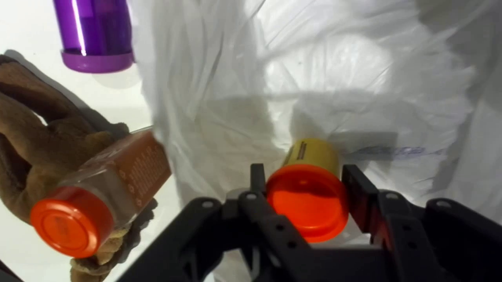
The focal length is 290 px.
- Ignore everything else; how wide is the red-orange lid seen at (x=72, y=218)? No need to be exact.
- 4 cm
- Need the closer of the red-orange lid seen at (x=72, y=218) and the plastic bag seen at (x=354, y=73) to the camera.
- That's the red-orange lid.
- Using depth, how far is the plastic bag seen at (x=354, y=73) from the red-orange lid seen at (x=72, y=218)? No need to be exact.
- The distance is about 20 cm.
